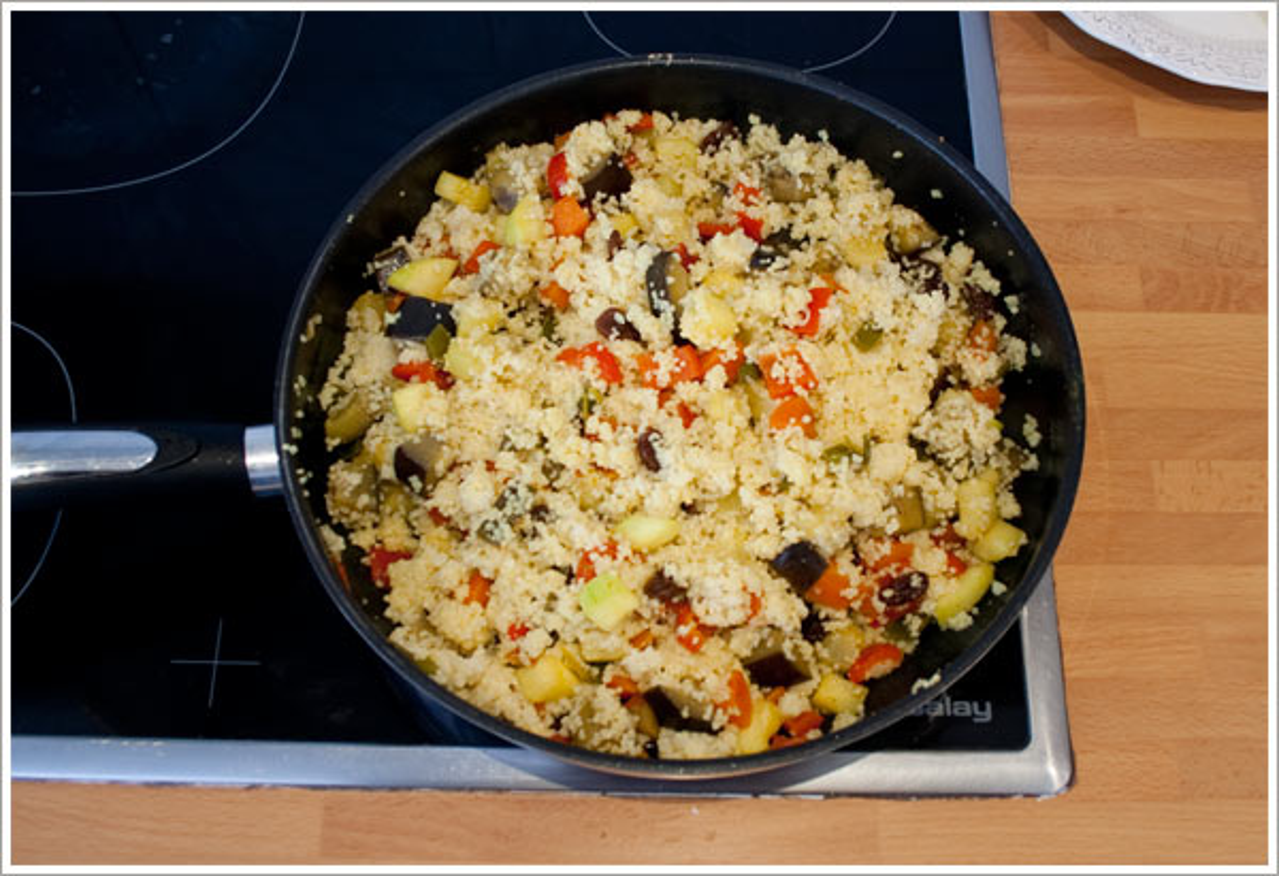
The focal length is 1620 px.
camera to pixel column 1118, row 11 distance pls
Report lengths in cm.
68.0

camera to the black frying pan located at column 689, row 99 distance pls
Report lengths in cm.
63.0

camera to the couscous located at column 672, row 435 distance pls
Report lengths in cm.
58.2

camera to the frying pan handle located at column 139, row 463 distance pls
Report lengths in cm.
56.5

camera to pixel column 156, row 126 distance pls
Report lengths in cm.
69.1

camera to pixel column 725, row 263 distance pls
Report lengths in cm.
60.7

